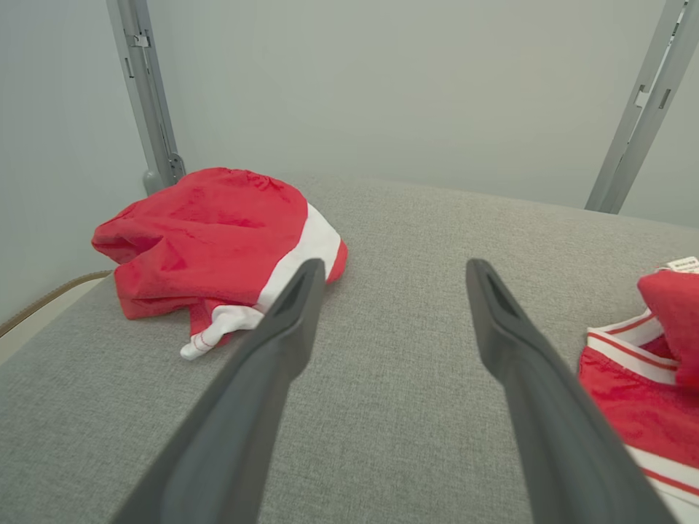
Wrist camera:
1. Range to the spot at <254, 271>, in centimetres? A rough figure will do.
26 centimetres.
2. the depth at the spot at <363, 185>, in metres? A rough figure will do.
0.47 metres.
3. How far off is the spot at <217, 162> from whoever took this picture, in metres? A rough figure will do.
0.88 metres.
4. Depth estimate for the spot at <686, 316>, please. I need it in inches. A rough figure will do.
8 inches.
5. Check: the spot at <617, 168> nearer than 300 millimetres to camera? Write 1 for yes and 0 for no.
0
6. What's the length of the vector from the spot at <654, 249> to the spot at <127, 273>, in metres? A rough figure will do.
0.48 metres.
